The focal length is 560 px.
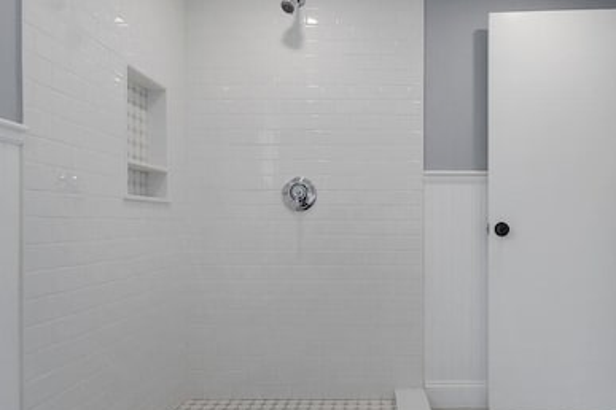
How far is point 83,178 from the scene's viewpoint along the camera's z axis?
2.12 metres

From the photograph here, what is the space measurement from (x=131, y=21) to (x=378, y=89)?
1281mm

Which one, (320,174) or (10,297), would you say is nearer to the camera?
(10,297)

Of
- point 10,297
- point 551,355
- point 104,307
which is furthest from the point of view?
point 551,355

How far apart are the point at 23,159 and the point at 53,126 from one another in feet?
0.66

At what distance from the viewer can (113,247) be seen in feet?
7.69

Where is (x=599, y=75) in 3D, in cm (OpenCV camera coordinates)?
(151, -67, 281)

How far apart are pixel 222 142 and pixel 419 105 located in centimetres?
111

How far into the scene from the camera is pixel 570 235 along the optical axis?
2.83 m

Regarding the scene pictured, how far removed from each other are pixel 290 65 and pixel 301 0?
34cm

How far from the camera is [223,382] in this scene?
3151mm

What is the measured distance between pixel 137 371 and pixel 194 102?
4.85 ft

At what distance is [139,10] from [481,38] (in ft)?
5.79

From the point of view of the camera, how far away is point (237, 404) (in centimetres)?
305

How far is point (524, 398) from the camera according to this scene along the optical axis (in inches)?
112

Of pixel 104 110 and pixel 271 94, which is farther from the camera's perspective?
pixel 271 94

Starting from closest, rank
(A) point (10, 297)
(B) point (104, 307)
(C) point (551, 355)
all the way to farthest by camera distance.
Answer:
1. (A) point (10, 297)
2. (B) point (104, 307)
3. (C) point (551, 355)

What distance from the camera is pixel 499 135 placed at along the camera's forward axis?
2915 millimetres

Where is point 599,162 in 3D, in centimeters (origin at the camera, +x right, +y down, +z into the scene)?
(152, -22, 280)

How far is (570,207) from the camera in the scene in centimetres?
283

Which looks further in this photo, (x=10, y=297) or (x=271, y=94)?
(x=271, y=94)

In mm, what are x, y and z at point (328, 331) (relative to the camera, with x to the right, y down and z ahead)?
(120, 707, 3112)

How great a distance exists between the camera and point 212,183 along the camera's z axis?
127 inches
